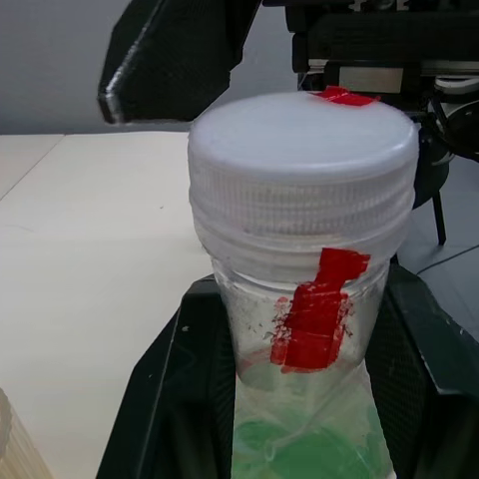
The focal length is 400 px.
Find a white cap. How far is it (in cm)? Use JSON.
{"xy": [311, 194], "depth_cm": 5.2}
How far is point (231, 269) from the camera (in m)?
0.062
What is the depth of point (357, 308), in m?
0.064
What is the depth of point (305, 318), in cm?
6.2
